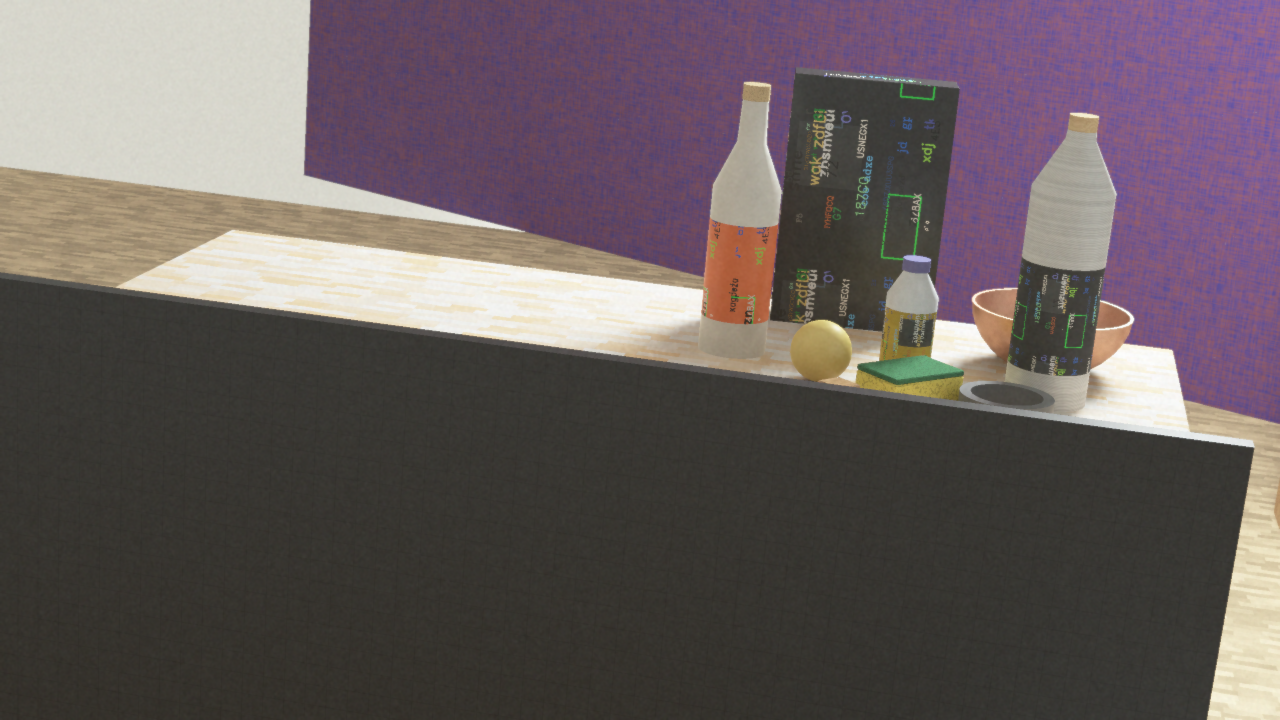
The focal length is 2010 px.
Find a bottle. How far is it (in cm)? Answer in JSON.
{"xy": [742, 239], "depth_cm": 220.3}
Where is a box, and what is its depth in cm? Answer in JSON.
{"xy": [859, 192], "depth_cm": 236.7}
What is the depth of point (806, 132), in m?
2.353
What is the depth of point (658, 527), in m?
1.809
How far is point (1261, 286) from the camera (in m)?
5.461
